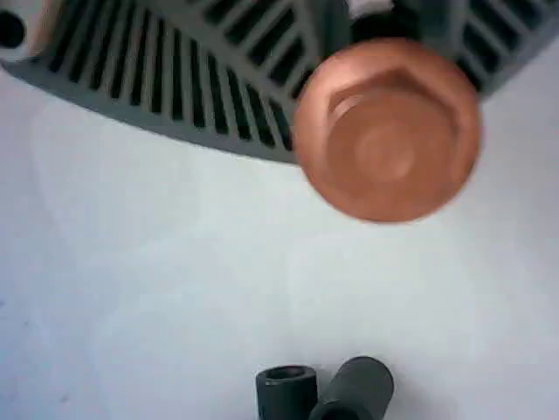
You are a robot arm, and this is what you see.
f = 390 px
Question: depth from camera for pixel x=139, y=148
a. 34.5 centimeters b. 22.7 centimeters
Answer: b

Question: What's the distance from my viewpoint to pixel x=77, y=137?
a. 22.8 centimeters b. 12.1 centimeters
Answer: a

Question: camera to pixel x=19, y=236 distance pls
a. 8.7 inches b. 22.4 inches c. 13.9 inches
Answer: a

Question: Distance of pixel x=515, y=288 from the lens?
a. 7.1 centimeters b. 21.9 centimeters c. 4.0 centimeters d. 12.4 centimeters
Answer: b

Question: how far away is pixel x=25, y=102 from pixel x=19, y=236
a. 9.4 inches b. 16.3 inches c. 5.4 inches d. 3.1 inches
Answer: d

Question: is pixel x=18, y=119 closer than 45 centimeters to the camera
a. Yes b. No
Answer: a

